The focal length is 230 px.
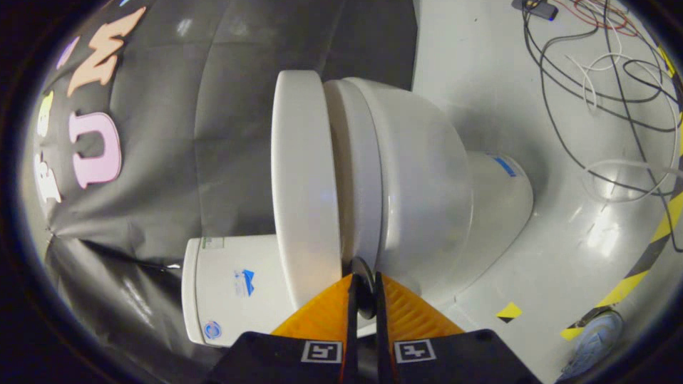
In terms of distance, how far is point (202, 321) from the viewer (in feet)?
1.123

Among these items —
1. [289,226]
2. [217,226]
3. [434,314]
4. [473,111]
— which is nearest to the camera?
[434,314]

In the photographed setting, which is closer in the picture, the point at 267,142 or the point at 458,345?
the point at 458,345

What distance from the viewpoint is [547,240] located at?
0.293 meters

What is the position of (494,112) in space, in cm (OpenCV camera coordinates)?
(33.1, -20.3, 40.7)

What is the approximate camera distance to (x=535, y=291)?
293 mm

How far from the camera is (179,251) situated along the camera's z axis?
0.699m

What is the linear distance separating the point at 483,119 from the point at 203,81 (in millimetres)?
730

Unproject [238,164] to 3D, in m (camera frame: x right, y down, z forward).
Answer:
(-0.314, -0.094, 0.656)

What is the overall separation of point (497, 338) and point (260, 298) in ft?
1.563

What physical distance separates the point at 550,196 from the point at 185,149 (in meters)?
0.898

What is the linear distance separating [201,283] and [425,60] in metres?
0.930

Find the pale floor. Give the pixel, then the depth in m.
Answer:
[480, 65], 0.411 m

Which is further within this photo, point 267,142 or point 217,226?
point 217,226

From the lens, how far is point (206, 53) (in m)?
0.448

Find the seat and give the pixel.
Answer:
[358, 164]

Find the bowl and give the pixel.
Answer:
(423,186)

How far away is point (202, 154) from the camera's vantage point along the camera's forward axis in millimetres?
602

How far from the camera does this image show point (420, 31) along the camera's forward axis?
0.586 metres

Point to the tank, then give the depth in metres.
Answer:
[234, 286], 0.434 metres

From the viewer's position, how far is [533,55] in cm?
26.7
